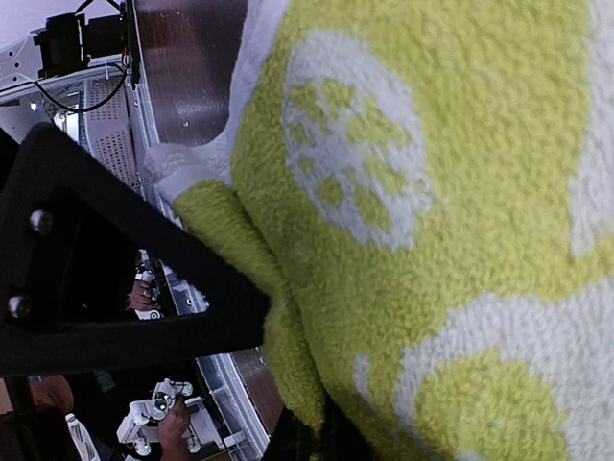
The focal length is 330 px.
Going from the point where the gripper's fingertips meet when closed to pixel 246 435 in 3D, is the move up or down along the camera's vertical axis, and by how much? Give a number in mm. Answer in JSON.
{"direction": "down", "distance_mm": 205}

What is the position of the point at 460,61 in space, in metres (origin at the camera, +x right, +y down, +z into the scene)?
(0.018, -0.020, 0.032)

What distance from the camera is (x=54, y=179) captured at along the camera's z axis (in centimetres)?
6.2

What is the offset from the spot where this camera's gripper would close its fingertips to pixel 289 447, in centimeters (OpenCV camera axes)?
(-0.7, -0.6, -3.1)

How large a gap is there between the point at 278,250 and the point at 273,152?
0.077ft

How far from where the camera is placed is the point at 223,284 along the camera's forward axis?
7.8 centimetres

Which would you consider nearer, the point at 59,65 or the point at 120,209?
the point at 120,209

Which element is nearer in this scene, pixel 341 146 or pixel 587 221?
pixel 587 221

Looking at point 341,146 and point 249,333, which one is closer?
point 341,146

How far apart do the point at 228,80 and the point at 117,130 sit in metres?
0.708

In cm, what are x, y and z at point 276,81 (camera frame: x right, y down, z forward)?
(-0.7, -2.8, 5.7)

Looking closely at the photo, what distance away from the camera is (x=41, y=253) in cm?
6.3

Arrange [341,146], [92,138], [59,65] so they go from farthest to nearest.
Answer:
[92,138] > [59,65] > [341,146]

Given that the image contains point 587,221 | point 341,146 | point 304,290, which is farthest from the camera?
point 304,290

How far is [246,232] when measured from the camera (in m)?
0.082

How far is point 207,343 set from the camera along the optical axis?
0.074 metres

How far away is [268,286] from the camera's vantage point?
3.16 inches

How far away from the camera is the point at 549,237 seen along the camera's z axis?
1.16 inches

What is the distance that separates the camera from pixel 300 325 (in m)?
0.078

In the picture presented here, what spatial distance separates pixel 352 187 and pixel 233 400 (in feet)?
1.132

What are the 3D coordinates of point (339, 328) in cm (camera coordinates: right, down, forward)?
(0.5, 2.0, 6.3)

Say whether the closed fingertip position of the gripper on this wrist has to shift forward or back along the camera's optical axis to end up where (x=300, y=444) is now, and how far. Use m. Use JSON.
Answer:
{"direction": "back", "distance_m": 0.029}

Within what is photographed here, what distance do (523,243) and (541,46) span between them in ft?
0.073

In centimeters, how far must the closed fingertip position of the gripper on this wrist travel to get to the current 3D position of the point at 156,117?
29.1

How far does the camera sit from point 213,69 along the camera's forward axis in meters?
0.114

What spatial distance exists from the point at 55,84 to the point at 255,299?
33.99 inches

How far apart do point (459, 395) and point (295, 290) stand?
0.045 metres
